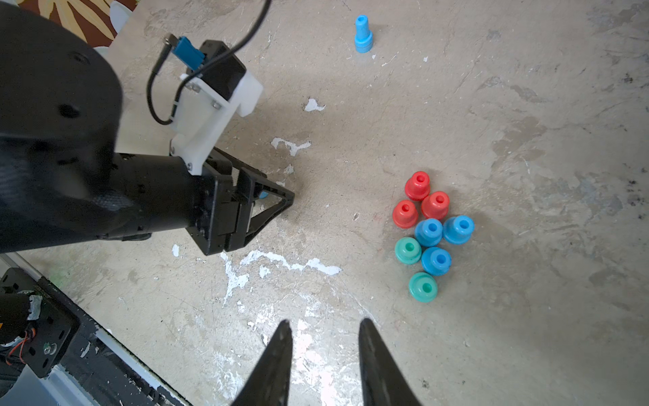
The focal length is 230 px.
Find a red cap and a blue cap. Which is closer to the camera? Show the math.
Red cap: pixel (436, 203), depth ≈ 21.9 cm
Blue cap: pixel (363, 40), depth ≈ 32.5 cm
Compare the depths: 21.9 < 32.5
Closer to the camera: red cap
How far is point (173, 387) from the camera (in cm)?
26.8
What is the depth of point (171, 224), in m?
0.181
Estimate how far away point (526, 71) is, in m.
0.272
